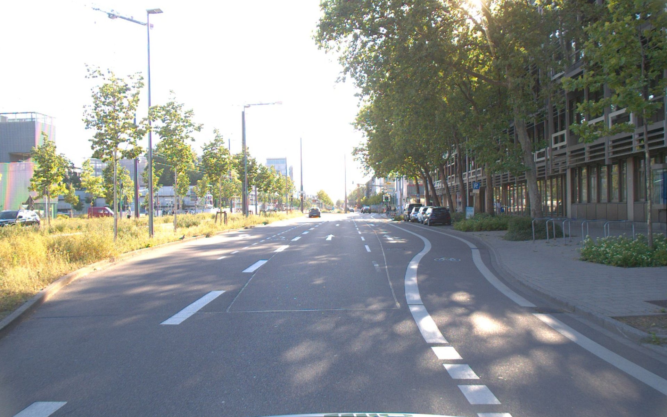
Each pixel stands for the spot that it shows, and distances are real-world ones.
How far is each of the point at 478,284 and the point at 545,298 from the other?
1714mm

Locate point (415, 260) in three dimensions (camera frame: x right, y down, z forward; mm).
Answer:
(2236, 1554, 16411)

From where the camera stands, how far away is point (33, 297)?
9.24 metres

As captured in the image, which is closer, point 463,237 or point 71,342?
point 71,342

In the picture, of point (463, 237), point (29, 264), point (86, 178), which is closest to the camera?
point (29, 264)

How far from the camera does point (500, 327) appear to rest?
734cm

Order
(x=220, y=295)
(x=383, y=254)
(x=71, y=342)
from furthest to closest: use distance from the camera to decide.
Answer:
(x=383, y=254) > (x=220, y=295) > (x=71, y=342)

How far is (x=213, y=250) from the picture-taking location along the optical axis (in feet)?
66.5

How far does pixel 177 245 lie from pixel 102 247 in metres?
6.84

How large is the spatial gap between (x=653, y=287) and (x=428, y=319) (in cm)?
463

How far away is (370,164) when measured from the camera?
6713 centimetres

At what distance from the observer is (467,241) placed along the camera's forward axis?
2502cm

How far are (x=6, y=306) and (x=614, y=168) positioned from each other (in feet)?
102

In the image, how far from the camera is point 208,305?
29.5 feet

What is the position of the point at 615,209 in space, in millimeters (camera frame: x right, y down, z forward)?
(14494, 226, 29390)

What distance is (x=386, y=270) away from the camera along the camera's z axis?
1395 centimetres

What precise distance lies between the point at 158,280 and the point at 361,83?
55.2ft

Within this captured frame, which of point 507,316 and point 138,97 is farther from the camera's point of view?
point 138,97

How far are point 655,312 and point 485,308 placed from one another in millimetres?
2314

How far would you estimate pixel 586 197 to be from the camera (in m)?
33.1

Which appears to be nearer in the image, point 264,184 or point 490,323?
point 490,323

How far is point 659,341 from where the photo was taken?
644cm

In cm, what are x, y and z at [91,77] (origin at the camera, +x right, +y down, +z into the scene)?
(-799, -393, 1813)
